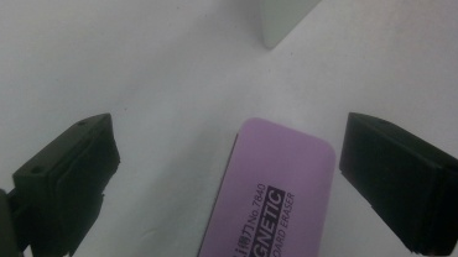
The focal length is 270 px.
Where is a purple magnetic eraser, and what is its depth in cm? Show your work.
Position in the image: (267, 216)
Edges: (221, 184), (323, 218)
Size in the image = √((323 − 221)² + (218 − 184)²) = 108 px
Actual size ≈ 5.1 cm
Depth = focal length × actual size / size in the image = 270 × 5.1 / 108 = 12.8 cm
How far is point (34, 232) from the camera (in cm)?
6.2
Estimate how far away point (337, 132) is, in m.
0.171
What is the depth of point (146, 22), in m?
0.195
